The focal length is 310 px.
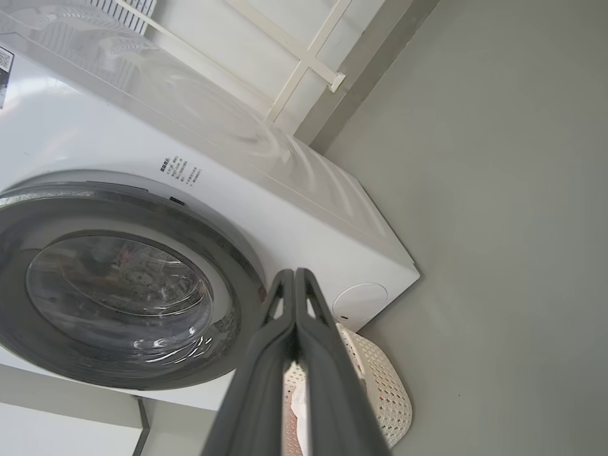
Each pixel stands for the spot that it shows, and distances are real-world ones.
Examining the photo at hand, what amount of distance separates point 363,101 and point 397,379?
1.034m

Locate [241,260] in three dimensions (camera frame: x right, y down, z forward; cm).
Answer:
(-9.5, 5.0, 46.5)

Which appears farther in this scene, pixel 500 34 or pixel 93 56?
pixel 500 34

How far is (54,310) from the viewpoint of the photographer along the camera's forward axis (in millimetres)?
531

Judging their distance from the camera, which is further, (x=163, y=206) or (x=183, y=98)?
(x=183, y=98)

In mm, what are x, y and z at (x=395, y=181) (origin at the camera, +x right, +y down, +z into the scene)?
(239, -120, 849)

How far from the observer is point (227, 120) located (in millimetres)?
605

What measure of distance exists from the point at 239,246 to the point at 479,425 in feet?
1.412

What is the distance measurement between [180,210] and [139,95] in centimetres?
17.4

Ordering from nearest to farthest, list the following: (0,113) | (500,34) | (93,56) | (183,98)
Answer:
(0,113) < (93,56) < (183,98) < (500,34)

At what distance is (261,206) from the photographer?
18.44 inches

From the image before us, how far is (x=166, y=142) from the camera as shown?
39.9 cm

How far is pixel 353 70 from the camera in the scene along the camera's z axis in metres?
1.269

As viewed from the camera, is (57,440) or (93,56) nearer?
(93,56)

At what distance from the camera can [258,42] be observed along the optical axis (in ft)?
4.231

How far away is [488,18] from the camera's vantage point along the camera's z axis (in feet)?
2.706

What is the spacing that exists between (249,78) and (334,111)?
404mm

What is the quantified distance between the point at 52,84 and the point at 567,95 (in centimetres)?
76.4

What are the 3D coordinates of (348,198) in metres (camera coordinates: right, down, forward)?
(0.098, -0.065, 0.719)

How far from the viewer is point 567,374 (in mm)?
380

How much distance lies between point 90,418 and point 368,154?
1.932 m

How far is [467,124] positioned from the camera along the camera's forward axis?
72.5cm

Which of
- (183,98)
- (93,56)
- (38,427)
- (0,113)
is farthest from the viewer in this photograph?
(38,427)
